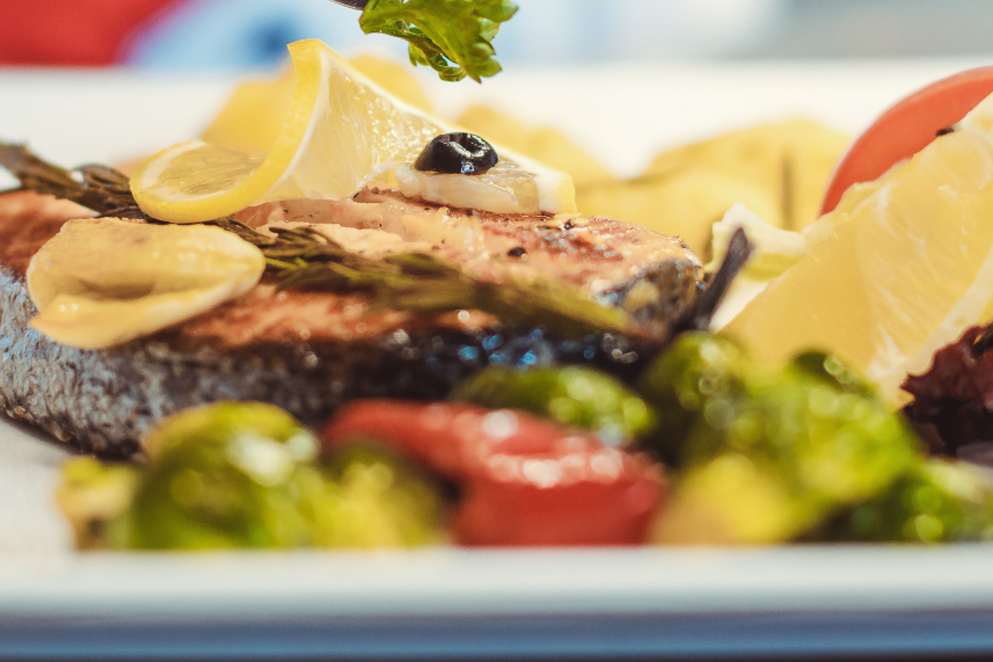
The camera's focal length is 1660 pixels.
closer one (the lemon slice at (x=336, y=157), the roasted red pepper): the roasted red pepper
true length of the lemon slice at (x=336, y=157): 0.072 m
